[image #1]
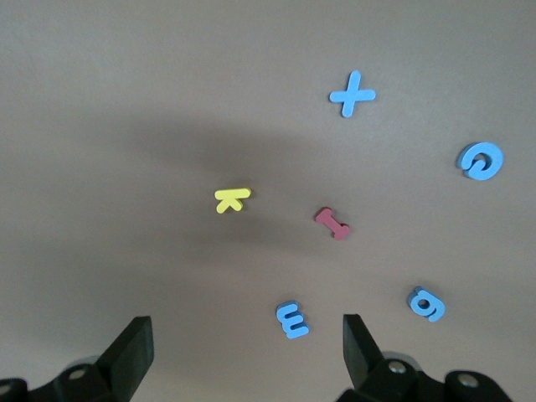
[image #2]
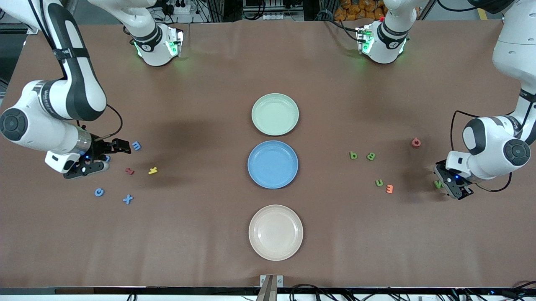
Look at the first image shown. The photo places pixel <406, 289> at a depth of 311 millimeters.
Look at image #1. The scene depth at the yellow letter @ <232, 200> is 303 millimeters.
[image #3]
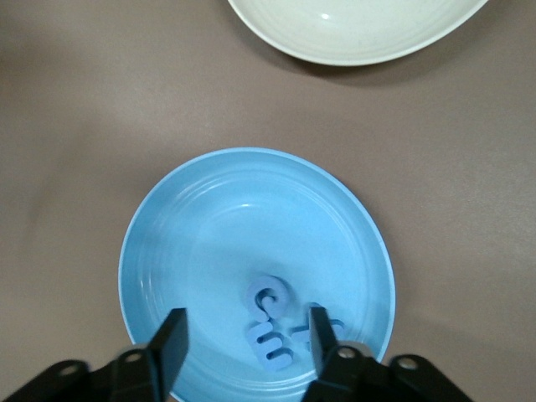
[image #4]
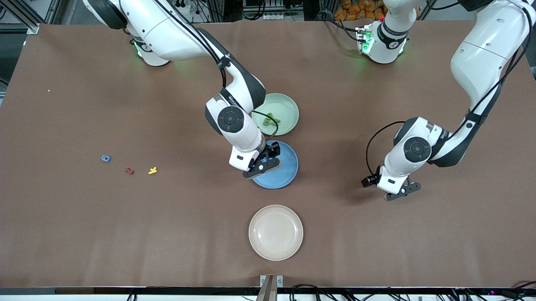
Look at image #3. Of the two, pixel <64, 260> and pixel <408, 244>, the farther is pixel <64, 260>.
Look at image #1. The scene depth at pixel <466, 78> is 263 millimeters.
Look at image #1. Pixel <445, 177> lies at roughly 283 millimeters from the camera.
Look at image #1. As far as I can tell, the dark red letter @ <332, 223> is 297 millimeters from the camera.
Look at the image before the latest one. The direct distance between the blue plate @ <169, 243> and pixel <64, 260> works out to 108 millimeters.
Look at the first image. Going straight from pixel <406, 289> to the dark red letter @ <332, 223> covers 99 millimeters.
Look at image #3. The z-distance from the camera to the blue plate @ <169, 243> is 247 millimeters.
